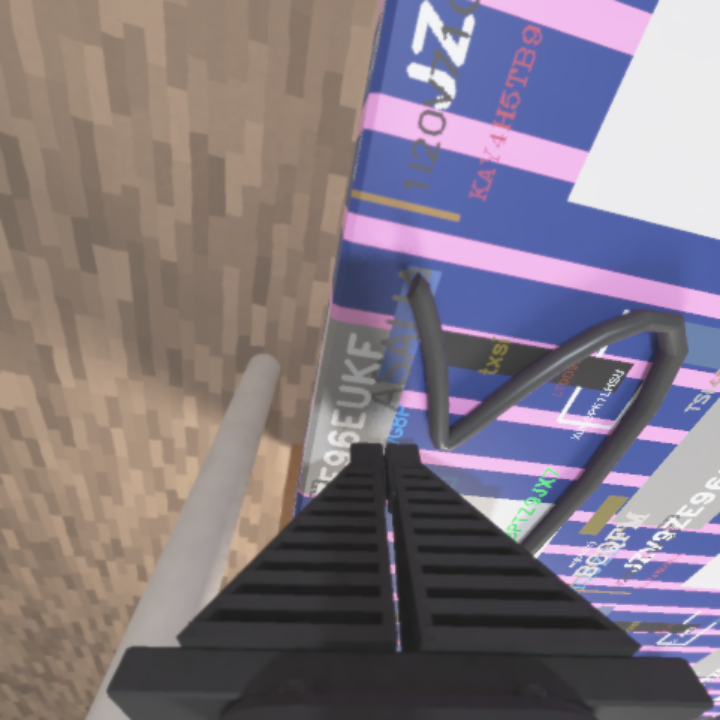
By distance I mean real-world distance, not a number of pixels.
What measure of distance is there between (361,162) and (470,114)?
0.079ft

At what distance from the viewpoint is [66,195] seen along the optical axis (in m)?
0.73

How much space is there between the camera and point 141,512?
121.8 cm

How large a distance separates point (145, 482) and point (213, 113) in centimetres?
112.6

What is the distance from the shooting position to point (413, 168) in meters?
0.07

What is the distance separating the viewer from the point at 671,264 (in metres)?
0.09

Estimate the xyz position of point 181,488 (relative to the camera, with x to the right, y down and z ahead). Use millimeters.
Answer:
(-632, 454, 1173)

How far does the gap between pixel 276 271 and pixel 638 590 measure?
0.83 metres

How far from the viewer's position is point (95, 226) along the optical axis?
762mm

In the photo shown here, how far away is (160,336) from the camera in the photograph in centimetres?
89.8

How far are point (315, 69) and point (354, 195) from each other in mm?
791

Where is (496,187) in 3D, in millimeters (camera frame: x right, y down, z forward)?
(31, -39, 77)

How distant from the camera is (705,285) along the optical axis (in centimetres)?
9.2

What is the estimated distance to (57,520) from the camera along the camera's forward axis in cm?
120.7

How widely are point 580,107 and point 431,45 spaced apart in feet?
0.11

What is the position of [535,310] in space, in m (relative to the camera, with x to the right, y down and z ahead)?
(0.047, -0.013, 0.092)

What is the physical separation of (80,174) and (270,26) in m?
0.49

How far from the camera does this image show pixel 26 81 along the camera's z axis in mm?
638
